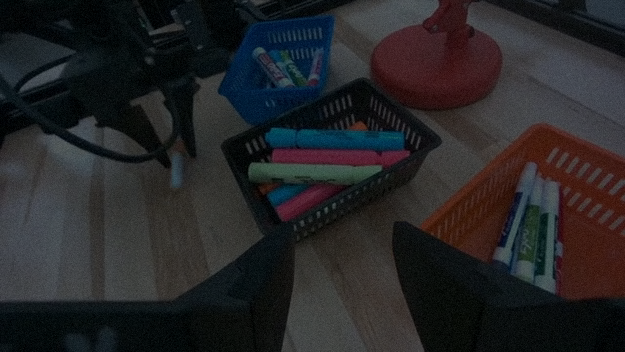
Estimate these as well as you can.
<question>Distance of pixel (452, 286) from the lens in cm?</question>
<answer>Approximately 6.8 cm</answer>
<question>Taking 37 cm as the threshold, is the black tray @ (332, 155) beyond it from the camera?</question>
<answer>Nope</answer>
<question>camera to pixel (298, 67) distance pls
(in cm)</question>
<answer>Approximately 42.6 cm</answer>
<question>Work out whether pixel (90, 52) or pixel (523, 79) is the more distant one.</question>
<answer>Pixel (523, 79)</answer>
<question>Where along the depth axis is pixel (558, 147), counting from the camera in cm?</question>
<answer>Approximately 23.3 cm</answer>
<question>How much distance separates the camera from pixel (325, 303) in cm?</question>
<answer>Approximately 23.4 cm</answer>
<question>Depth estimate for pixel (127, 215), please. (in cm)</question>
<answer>Approximately 32.0 cm</answer>
